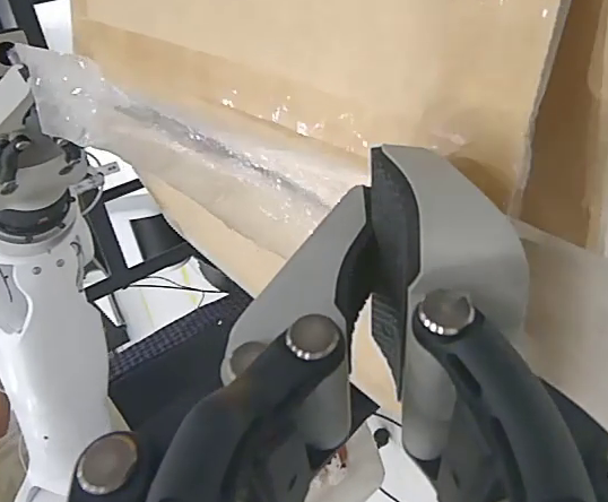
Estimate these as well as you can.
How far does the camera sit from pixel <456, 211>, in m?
0.09

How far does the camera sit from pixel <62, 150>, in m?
0.40

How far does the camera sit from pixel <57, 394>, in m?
0.54

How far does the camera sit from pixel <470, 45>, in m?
0.11

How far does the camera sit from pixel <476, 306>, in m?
0.09

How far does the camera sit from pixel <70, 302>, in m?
0.52

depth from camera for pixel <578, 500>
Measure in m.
0.06

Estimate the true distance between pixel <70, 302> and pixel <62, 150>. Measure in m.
0.17

